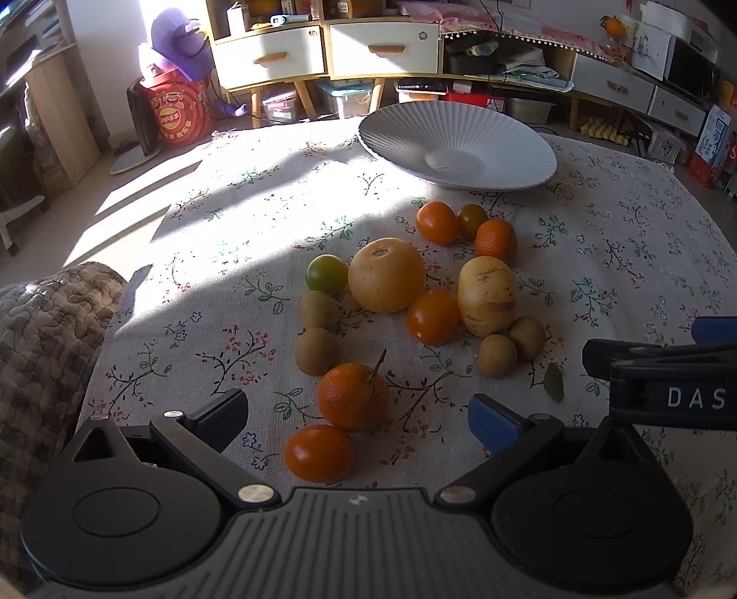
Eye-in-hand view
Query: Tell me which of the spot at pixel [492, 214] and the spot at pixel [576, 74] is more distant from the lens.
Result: spot at pixel [576, 74]
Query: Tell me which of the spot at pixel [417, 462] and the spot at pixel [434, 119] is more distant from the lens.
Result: spot at pixel [434, 119]
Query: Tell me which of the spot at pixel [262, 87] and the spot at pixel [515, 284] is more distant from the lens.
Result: spot at pixel [262, 87]
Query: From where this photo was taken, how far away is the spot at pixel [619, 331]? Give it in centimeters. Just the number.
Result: 20.4
